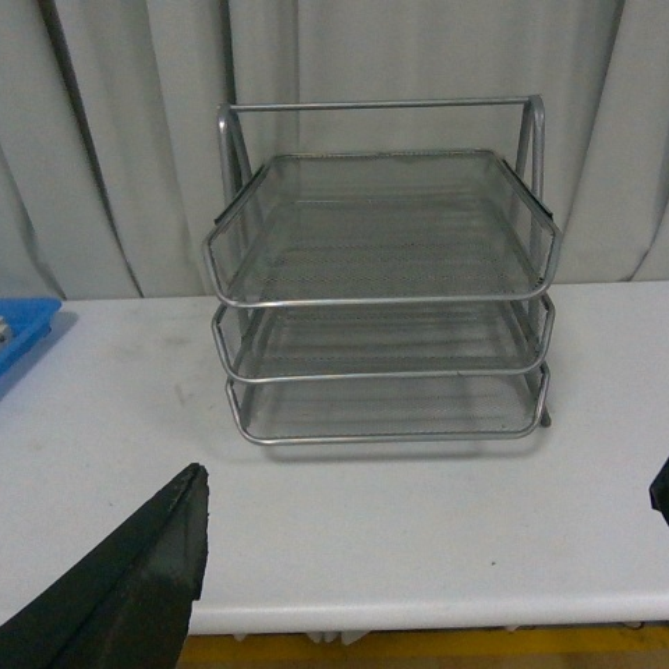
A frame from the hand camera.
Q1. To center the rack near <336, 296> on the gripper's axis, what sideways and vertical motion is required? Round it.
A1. Left: 1 inch, down: 4 inches.

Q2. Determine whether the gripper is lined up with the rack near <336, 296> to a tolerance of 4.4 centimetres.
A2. No.

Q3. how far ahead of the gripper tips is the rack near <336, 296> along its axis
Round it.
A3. Roughly 11 inches.

